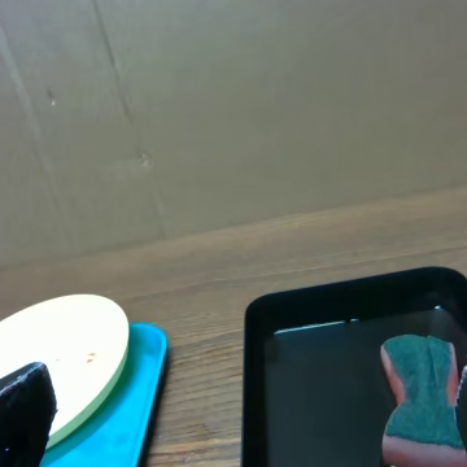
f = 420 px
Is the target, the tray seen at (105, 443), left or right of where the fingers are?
Left.
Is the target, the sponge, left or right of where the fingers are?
Right.
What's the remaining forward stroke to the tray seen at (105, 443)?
14.9 centimetres.
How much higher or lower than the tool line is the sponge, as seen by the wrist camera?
13.8 centimetres down.
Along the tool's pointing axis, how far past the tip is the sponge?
9.8 centimetres.
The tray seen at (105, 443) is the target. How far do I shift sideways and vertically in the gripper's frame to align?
11.2 centimetres left, 20.5 centimetres down.
